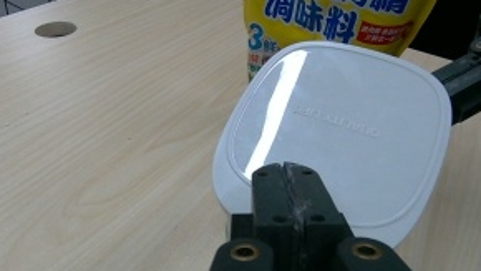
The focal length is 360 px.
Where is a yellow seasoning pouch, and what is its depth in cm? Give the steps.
Location: (334, 7)
Opposite edges: (246, 24), (422, 24)
Apparent size = 422 - 246 = 176 px
Physical size ≈ 11.8 cm
Depth = focal length · physical size / apparent size = 360 · 11.8 / 176 = 24.1 cm
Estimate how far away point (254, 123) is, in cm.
15.5
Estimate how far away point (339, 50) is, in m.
0.166
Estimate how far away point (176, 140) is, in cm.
31.8
